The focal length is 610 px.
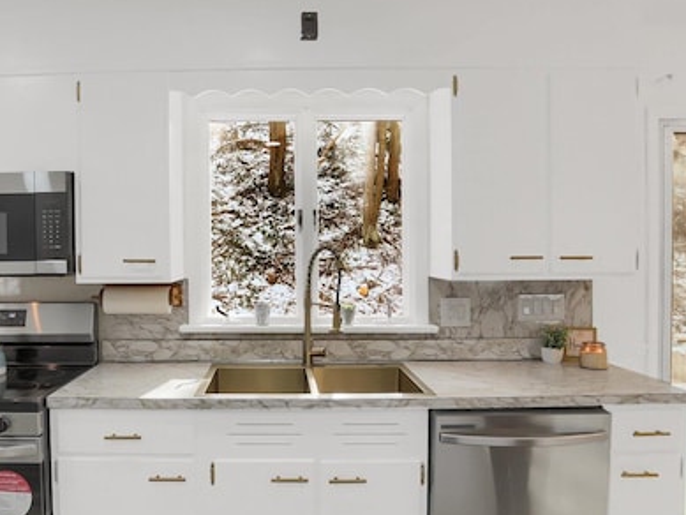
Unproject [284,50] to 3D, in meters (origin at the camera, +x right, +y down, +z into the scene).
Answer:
(-0.25, -0.86, 2.53)

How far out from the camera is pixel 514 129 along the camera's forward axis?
2.63m

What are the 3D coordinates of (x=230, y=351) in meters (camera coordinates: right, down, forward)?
(-0.54, 0.45, 2.84)

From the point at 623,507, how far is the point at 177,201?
212cm

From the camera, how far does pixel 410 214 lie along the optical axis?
303 centimetres

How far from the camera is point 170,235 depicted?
99.1 inches

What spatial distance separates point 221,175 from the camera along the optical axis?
2.97 meters

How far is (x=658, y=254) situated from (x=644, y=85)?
0.82 meters

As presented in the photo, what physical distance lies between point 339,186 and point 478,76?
81 cm

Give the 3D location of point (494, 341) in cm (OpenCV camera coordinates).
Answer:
(70, 40, 299)

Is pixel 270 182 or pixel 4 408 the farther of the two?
pixel 270 182

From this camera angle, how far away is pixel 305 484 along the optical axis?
2.23 meters

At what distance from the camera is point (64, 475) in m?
2.15

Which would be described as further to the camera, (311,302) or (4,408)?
(311,302)

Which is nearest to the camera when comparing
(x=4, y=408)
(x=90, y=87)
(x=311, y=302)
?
(x=4, y=408)

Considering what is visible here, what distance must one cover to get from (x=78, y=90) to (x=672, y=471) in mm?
2741

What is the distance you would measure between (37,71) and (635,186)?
2.53m

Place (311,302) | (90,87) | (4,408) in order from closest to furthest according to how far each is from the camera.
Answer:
(4,408) → (90,87) → (311,302)

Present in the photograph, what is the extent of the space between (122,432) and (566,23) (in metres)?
2.41

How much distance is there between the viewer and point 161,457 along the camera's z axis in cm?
219

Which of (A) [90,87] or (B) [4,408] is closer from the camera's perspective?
(B) [4,408]

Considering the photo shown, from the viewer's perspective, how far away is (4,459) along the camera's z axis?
2059 millimetres

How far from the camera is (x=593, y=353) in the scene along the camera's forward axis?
2.76m
